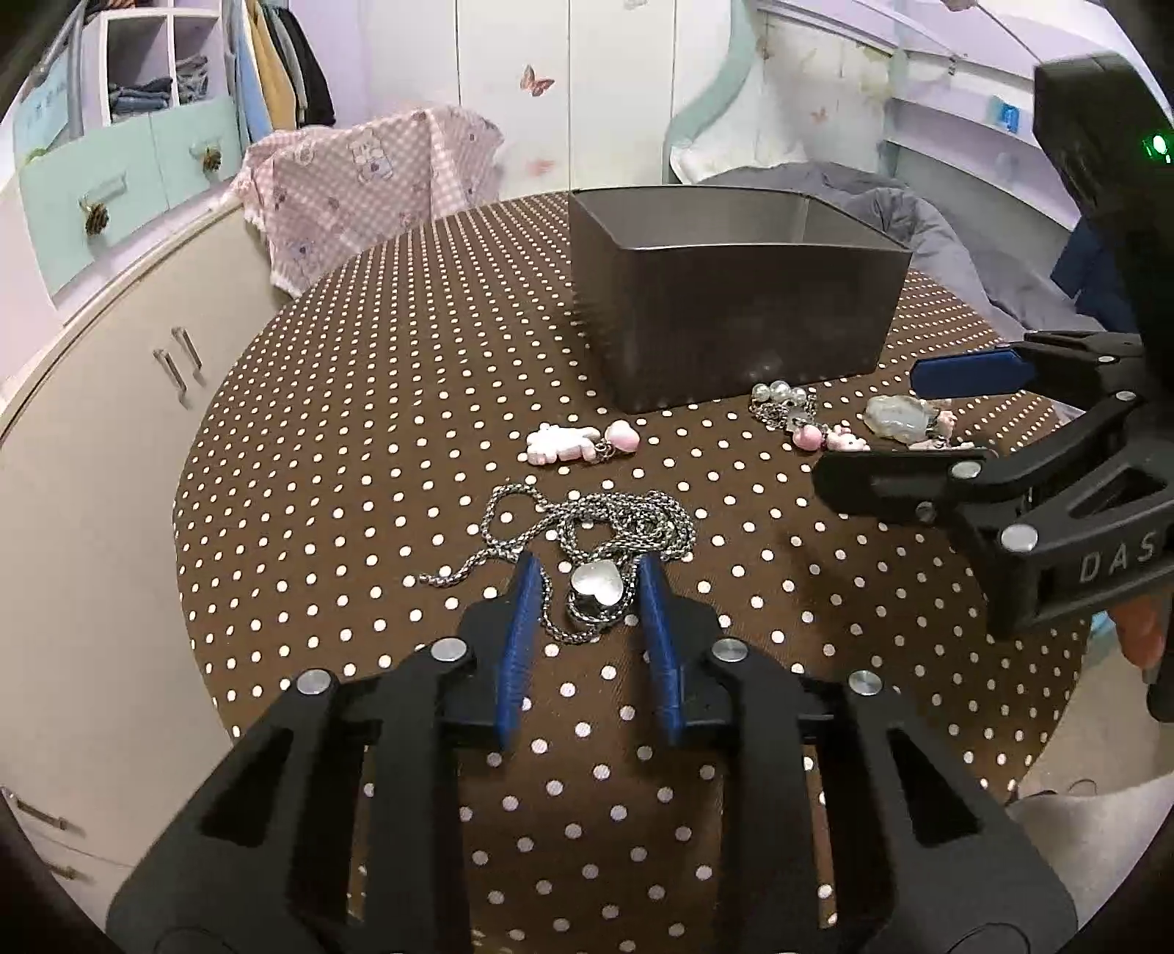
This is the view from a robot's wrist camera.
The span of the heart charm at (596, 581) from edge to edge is 1.3 centimetres.
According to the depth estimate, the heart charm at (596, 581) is 11.7 centimetres from the camera.
